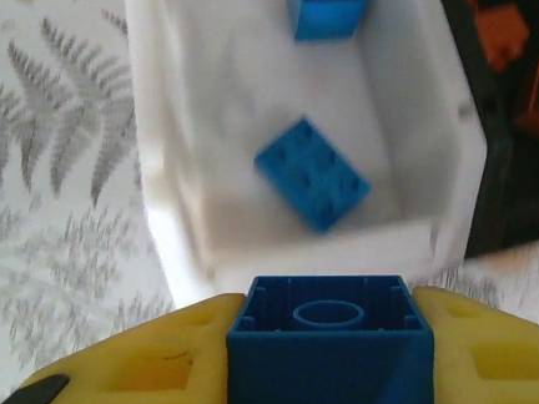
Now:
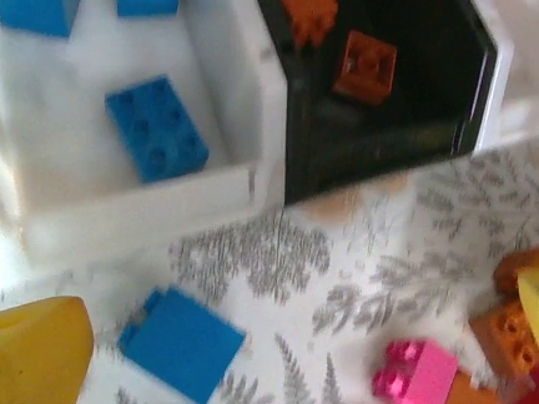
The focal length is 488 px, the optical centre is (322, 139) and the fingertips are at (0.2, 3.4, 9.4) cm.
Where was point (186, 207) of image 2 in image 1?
[367, 259]
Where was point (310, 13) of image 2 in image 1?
[497, 41]
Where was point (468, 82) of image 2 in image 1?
out of view
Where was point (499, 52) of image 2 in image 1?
out of view
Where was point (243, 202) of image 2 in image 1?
[424, 257]
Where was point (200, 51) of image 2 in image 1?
[375, 80]
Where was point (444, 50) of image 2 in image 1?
out of view
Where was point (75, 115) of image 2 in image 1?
[251, 144]
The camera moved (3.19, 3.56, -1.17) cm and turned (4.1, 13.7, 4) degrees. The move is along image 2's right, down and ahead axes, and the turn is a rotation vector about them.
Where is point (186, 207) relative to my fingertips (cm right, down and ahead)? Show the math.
Match in image 1: (367, 259)
Lens distortion: small
Corrected for the turn = (367, 259) rotated by (-4.1, -13.7, -4) degrees = (259, 298)
Parallax in y = 298 - 207 = 91 px
Pixels from centre = 298 - 139 = 159 px
Depth = (focal length * move down - pixels from centre * move ahead) / parallax = (488 * 3.56 - 159 * (-1.17)) / 91 = (1737.28 - (-186.03)) / 91 = 1923.31 / 91 = 21.1 cm
Right of the camera = (x - centre x) * depth / focal length = (186 - 322) * 21.1 / 488 = -5.9 cm
Down from the camera = (y - centre y) * depth / focal length = (207 - 139) * 21.1 / 488 = 2.9 cm
From the fingertips = (right, down, depth) - fingertips = (-5.9, 2.9, 21.1) - (0.2, 3.4, 9.4) = (-6.1, -0.5, 11.7) cm
Between the fingers? no
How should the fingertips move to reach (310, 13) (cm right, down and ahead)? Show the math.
Match in image 1: (497, 41)
Lens distortion: small
Corrected for the turn = (497, 41) rotated by (-4.1, -13.7, -4) degrees = (367, 74)
Parallax in y = 74 - 13 = 61 px
Pixels from centre = 74 - 139 = -65 px
Depth = (focal length * move down - pixels from centre * move ahead) / parallax = (488 * 3.56 - (-65) * (-1.17)) / 61 = (1737.28 - 76.05) / 61 = 1661.23 / 61 = 27.2 cm
Right of the camera = (x - centre x) * depth / focal length = (310 - 322) * 27.2 / 488 = -0.7 cm
Down from the camera = (y - centre y) * depth / focal length = (13 - 139) * 27.2 / 488 = -7.0 cm
From the fingertips = (right, down, depth) - fingertips = (-0.7, -7.0, 27.2) - (0.2, 3.4, 9.4) = (-0.9, -10.4, 17.8) cm
Between the fingers? no
